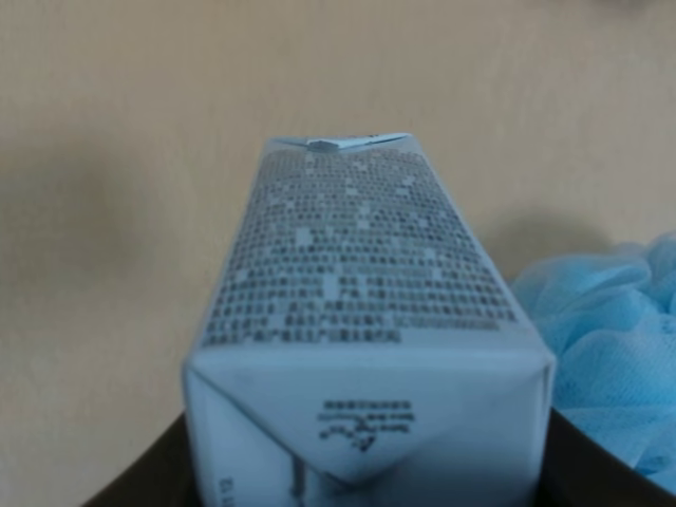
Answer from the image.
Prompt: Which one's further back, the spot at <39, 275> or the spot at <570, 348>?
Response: The spot at <39, 275>

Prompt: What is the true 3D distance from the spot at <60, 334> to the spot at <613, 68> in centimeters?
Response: 29.7 cm

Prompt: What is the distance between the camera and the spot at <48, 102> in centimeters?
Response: 29.6 cm

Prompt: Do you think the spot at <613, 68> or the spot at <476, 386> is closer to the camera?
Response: The spot at <476, 386>

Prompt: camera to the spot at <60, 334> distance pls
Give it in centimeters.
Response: 29.3 cm

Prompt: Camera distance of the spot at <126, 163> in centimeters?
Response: 29.9 cm

